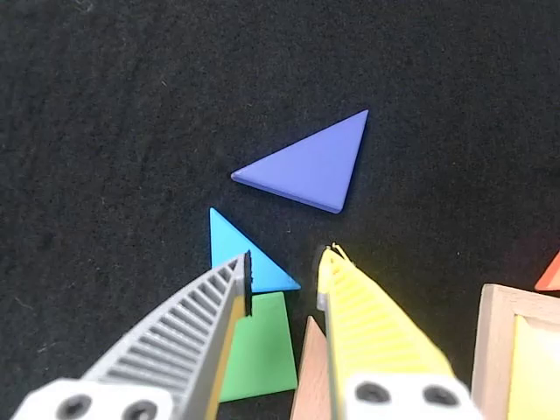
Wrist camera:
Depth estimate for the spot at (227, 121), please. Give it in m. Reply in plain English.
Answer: Depth: 0.175 m.
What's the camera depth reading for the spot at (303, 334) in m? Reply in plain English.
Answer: Approximately 0.157 m.
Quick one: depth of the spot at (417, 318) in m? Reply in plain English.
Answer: That's 0.163 m.
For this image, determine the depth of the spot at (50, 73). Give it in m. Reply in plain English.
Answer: It's about 0.173 m away.
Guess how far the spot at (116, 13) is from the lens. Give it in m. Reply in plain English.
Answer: About 0.182 m.
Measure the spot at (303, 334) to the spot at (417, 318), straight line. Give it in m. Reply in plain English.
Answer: That's roughly 0.048 m.
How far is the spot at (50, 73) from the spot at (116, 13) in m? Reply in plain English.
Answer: Best guess: 0.040 m.
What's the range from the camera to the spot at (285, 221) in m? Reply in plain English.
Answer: Around 0.167 m.
